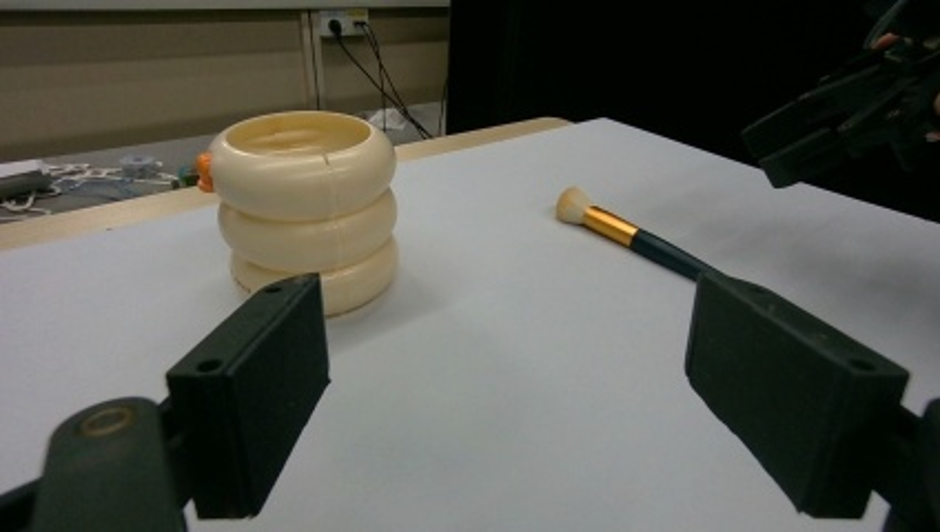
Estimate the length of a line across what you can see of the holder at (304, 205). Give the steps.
Real size ~ 9.5 cm
Opposite edges: (219, 215), (396, 211)
Size in the image = sqrt((396 - 219)**2 + (215 - 211)**2) = 177 px
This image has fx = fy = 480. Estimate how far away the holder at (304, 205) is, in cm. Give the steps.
Distance = focal length * real size / size in the image = 480 * 9.5 / 177 = 25.8 cm
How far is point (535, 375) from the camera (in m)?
0.254
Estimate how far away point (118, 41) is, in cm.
111.7
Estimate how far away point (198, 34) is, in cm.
121.3
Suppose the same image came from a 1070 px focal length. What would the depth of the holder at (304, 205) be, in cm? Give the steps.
Distance = focal length * real size / size in the image = 1070 * 9.5 / 177 = 57.4 cm
